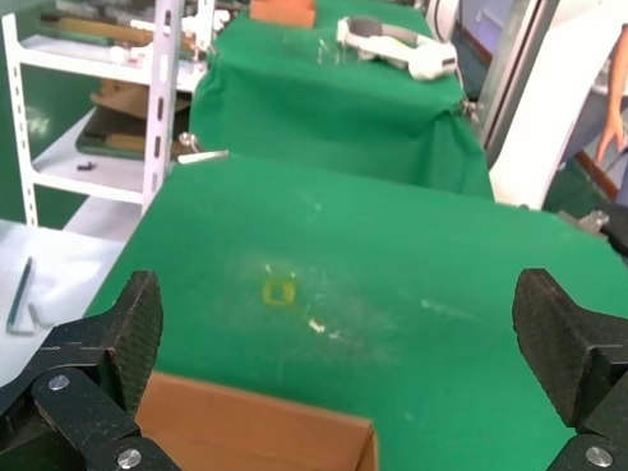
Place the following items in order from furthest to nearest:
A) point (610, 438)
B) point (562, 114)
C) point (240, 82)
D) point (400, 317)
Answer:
1. point (562, 114)
2. point (240, 82)
3. point (400, 317)
4. point (610, 438)

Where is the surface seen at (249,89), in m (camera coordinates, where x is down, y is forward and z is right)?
(-0.312, 1.198, -0.139)

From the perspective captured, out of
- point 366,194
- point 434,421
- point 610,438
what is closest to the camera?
point 610,438

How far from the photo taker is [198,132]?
1.208 m

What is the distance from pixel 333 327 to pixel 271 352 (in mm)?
72

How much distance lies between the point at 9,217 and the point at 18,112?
2.394 feet

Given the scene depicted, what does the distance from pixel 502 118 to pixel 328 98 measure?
2.591 feet

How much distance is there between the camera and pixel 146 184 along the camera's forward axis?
0.701 m

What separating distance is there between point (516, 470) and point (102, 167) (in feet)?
4.385

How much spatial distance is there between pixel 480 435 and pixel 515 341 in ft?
0.455

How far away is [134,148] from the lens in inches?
61.62

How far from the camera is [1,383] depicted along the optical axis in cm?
50.6

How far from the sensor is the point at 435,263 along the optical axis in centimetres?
64.4

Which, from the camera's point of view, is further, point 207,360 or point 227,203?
point 227,203

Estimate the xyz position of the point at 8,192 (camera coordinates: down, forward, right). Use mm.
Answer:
(-160, 2007, -1127)

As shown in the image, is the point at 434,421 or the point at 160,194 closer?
the point at 434,421

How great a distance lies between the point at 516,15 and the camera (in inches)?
66.93

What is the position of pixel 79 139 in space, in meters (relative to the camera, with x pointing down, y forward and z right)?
(-0.272, 1.559, -0.665)

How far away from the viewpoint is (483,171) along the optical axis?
4.142ft

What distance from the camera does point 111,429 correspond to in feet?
0.299

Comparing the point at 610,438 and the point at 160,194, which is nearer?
the point at 610,438

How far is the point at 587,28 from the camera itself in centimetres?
157.1

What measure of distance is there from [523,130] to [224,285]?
1.481 meters
